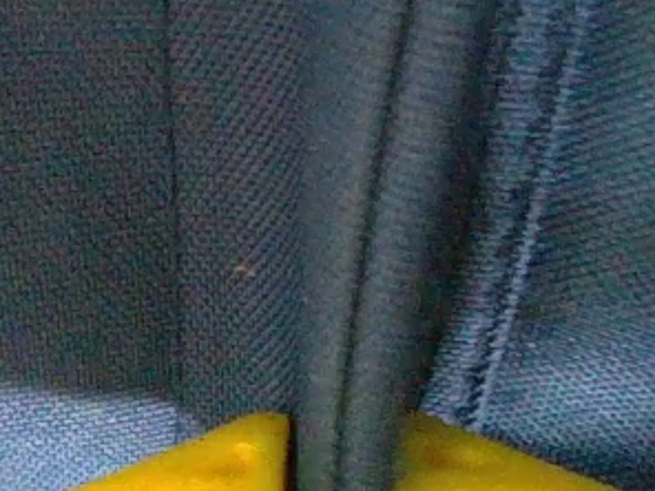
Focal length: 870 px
<question>I need the actual distance from point column 25, row 337 to point column 173, row 452, not the on-screen one.</question>
<answer>2.3 cm</answer>
<question>What depth does the camera see point column 23, row 412 at?</question>
<answer>9.9 cm</answer>
<question>Camera distance of point column 563, row 410?</question>
<answer>9.3 cm</answer>
<question>If I drew a straight line from point column 614, row 51 to point column 136, row 246, how long would it be?</question>
<answer>5.1 cm</answer>
<question>Not the pixel distance, the real one: how far is point column 23, row 412 from point column 162, row 5?</question>
<answer>4.8 cm</answer>
